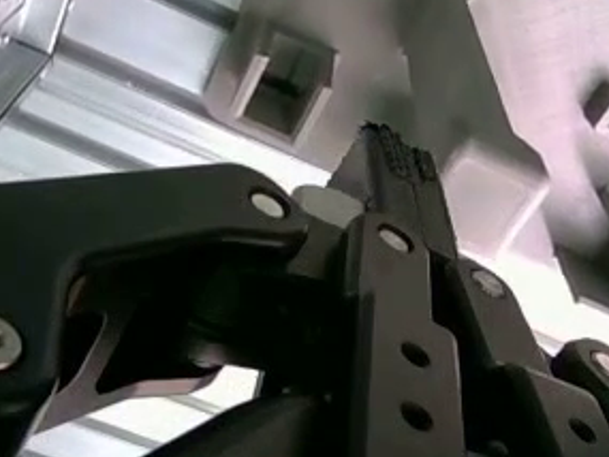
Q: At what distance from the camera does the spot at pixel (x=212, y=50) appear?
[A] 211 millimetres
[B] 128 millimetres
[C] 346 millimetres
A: [C]
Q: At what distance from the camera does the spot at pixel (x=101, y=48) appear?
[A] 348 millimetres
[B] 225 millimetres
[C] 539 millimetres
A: [A]
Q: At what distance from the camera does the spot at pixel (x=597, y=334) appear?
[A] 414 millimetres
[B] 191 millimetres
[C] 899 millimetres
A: [A]
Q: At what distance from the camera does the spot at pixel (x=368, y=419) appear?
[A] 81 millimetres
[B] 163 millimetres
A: [A]
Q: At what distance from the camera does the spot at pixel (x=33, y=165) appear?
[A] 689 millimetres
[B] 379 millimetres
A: [B]
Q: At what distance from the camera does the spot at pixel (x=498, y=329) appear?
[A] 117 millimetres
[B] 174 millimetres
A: [A]
